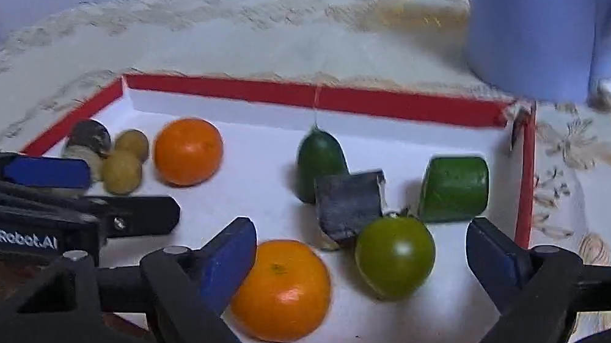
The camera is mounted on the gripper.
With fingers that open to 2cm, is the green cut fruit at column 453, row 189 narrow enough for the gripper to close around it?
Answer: no
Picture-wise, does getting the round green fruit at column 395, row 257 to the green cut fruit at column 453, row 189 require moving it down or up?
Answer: up
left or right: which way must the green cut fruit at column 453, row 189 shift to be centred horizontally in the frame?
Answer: left
